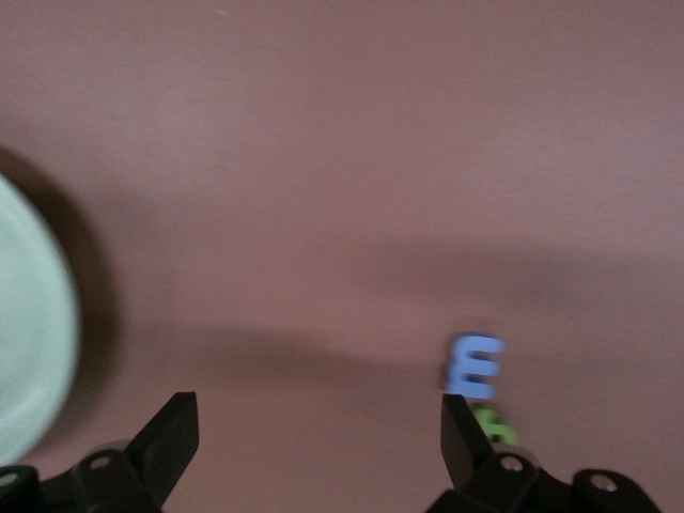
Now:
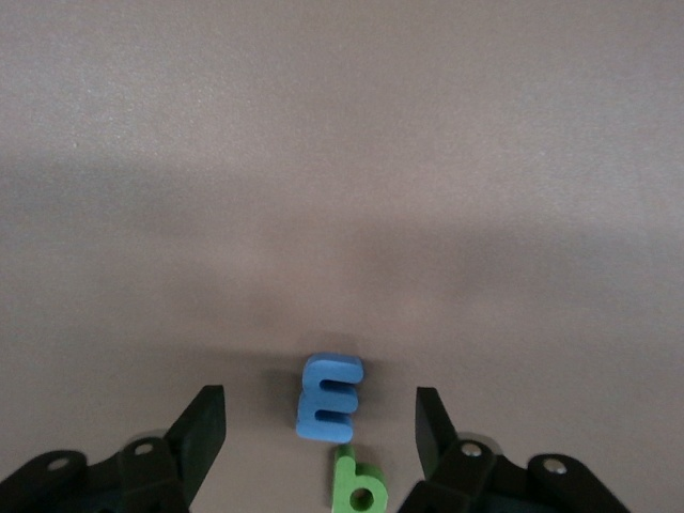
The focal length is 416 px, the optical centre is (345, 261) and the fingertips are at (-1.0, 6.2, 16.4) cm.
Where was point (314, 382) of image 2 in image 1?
[460, 352]
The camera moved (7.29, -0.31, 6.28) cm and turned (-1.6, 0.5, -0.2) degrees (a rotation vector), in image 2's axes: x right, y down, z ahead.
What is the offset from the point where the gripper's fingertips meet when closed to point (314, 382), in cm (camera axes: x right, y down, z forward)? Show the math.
Same point in image 1: (460, 352)
Lens distortion: small
With the camera's turn undone = (460, 352) rotated by (1.6, -0.5, 0.2) degrees = (455, 340)
Shift in x = 455 - 314 = 141 px
Pixels from centre = 455 - 345 = 110 px
Depth = (focal length × move right - pixels from centre × move ahead) / shift = (416 × 7.29 - 110 × 6.28) / 141 = (3032.64 - 690.8) / 141 = 2341.84 / 141 = 16.6 cm
Right of the camera = (x - centre x) × depth / focal length = (314 - 345) × 16.6 / 416 = -1.2 cm
Down from the camera = (y - centre y) × depth / focal length = (382 - 261) × 16.6 / 416 = 4.8 cm
Offset = (right, down, depth) - fingertips = (-1.2, 4.8, 16.6) - (-1.0, 6.2, 16.4) = (-0.2, -1.4, 0.2) cm
Between the fingers? maybe
